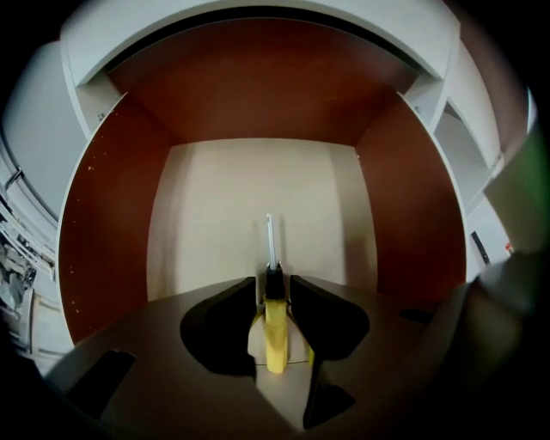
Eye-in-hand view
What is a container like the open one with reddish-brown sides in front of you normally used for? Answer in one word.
Storage
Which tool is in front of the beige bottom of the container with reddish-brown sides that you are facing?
A screwdriver is in front of the container's beige bottom.
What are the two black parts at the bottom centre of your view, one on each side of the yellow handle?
They are the fingers of your gripper.
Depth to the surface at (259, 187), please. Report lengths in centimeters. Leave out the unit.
13.4
